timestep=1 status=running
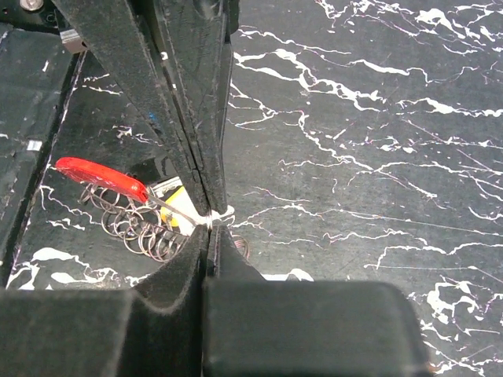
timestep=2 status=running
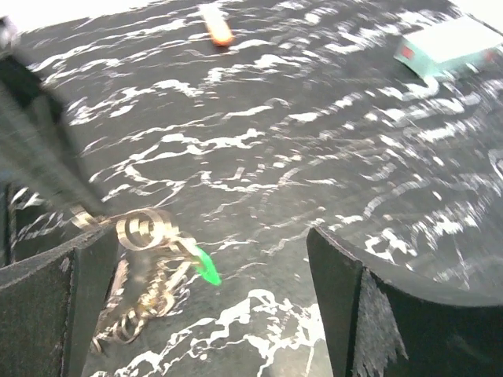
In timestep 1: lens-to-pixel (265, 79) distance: 12.7in
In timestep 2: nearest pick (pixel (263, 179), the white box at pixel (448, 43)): Pixel (263, 179)
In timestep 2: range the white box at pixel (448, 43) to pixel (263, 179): 12.5in
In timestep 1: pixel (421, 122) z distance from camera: 13.3in
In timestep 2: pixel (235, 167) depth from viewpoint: 14.8in
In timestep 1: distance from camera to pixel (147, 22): 3.9in
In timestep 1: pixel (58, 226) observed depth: 9.4in
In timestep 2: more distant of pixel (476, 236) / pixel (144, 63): Pixel (144, 63)
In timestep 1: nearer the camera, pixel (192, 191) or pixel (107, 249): Pixel (192, 191)
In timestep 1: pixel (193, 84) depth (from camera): 4.1in
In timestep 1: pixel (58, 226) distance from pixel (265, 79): 8.6in
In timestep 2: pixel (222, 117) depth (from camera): 16.6in
